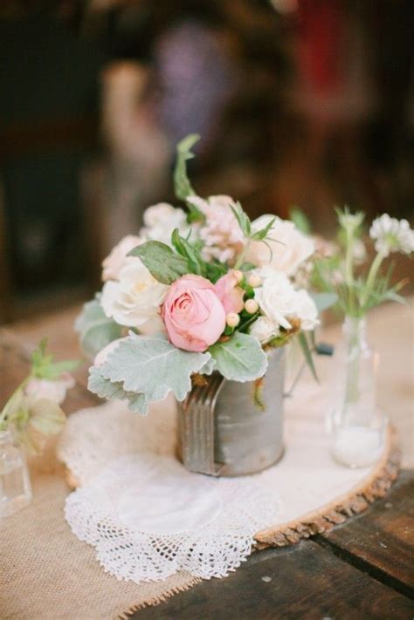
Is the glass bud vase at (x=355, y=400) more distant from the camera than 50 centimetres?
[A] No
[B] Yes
[B]
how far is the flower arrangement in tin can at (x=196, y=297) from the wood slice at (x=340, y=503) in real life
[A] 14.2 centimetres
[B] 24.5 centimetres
[B]
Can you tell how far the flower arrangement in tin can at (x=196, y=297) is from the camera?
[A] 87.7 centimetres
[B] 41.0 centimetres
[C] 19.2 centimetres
[A]
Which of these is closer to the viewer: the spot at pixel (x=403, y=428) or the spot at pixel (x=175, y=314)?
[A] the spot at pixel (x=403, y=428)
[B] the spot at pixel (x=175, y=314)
[B]
